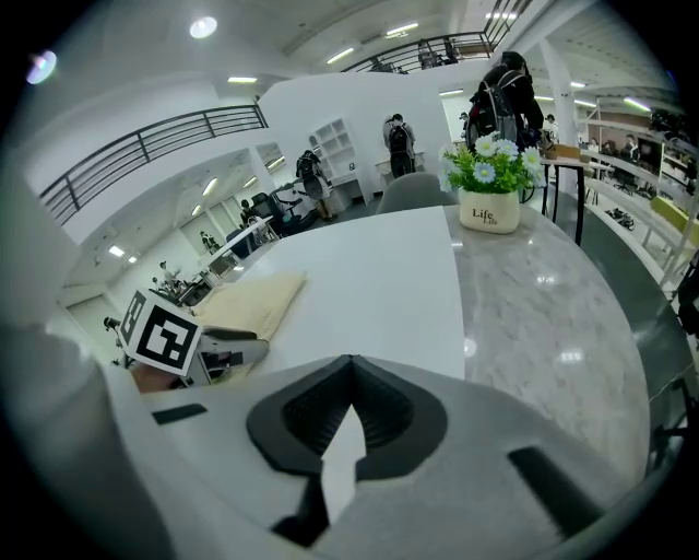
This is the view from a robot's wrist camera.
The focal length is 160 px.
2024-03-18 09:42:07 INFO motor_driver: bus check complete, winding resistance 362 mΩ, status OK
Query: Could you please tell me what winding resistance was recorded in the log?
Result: The recorded winding resistance was 362 mΩ.
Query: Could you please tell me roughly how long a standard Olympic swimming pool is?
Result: 50 metres long.
Query: Estimate the true distance between the pants located at (252, 302) and the surface at (318, 240). (in millimetres) Just the number.
Result: 302
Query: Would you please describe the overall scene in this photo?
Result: This is a wide, fisheye view of a bright indoor workspace with white walls, ceiling lights and railings on an upper level. In the foreground, a gripper is held over a table with a marbled surface, a white sheet and a folded cream cloth. Several people wearing backpack-like gear are standing in the background.
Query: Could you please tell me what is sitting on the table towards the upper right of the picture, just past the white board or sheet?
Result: It is a light-coloured pot of artificial-looking flowers with green leaves.
Query: the depth at the surface at (418, 264)? (in millimetres) Just the number.
Result: 281
Query: Tell me if the pants located at (252, 302) is nearer to the camera than 500 mm.
Result: yep
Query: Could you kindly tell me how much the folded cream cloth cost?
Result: Sorry, the photo can't show that.
